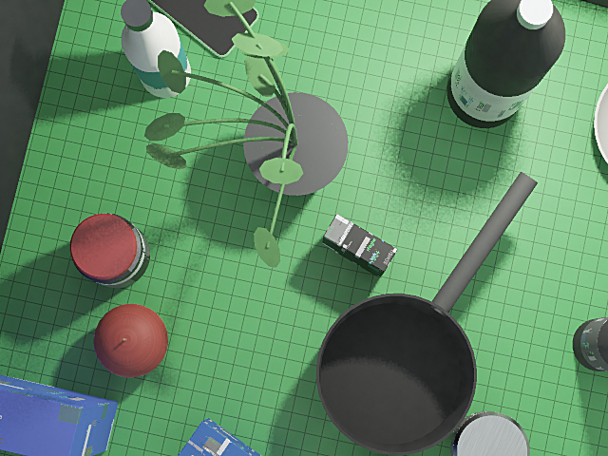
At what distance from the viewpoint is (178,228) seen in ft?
4.339

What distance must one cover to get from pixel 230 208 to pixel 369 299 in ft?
0.700

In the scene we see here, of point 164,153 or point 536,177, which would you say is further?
point 536,177

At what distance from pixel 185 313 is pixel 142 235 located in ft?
0.347

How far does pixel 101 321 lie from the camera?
1254mm

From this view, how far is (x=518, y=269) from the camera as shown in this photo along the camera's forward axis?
1.314 m

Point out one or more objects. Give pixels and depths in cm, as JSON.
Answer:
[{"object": "box", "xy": [358, 245], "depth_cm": 123.6}, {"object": "jar", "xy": [109, 250], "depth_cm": 122.0}]

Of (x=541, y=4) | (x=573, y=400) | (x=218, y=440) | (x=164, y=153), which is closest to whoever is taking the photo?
(x=541, y=4)

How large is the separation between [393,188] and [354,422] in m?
0.272

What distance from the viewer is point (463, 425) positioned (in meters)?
1.262

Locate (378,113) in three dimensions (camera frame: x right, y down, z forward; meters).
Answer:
(0.087, -0.134, 1.338)

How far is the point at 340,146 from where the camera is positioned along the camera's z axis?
123.0 cm

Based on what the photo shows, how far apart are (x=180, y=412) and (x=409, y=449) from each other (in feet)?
0.881

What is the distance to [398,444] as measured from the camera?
1.286 meters

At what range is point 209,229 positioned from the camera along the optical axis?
52.05 inches

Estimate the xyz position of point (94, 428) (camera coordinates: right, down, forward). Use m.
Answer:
(-0.217, 0.208, 1.183)

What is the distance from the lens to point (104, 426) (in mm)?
1243

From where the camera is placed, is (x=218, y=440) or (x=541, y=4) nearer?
(x=541, y=4)
